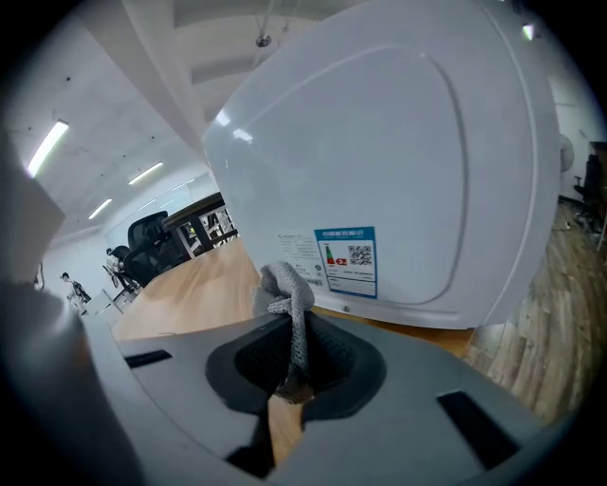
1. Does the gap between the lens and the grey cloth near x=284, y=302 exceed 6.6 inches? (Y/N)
N
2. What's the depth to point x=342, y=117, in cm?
6.2 centimetres, roughly.
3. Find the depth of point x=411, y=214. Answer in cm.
Roughly 6.9 centimetres.
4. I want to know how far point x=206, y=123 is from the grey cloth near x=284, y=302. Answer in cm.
Best guess: 464.9 centimetres.
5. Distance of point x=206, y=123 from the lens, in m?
2.619 metres or so.
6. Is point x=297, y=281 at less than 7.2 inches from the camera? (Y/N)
Y
